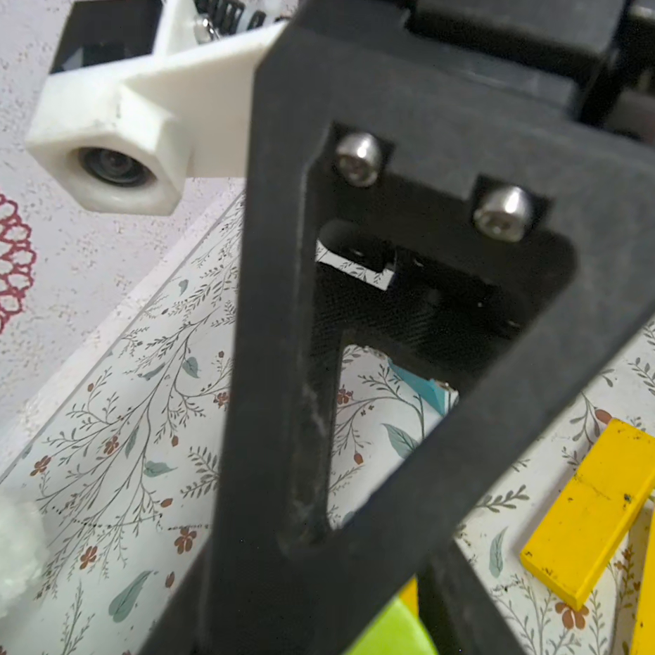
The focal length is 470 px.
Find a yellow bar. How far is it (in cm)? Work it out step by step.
Location: (579, 535)
Edges: (548, 586), (641, 431)
Span in the image = √((641 − 548)² + (586 − 431)²) = 181 px
Physical span ≈ 9.3 cm
Distance from the camera = focal length × physical span ÷ span in the image = 470 × 9.3 ÷ 181 = 24.1 cm
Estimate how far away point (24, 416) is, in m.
0.48
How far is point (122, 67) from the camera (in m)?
0.10
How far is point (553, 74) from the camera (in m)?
0.07
